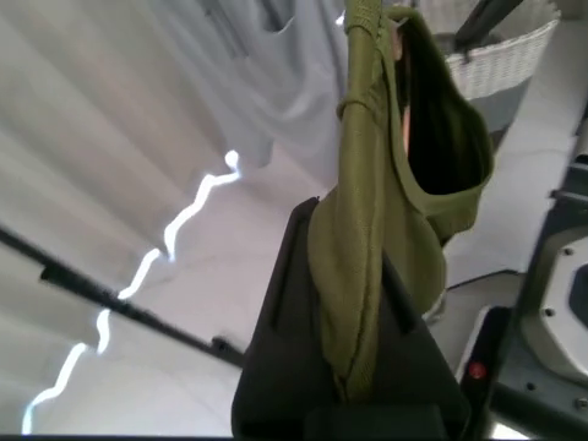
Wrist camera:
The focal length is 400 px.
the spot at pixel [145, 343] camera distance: 137.6 cm.
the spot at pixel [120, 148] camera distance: 132.7 cm.
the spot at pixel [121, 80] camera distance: 125.7 cm.
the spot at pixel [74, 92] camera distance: 115.5 cm.
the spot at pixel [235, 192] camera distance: 160.5 cm.
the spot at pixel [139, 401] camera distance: 126.5 cm.
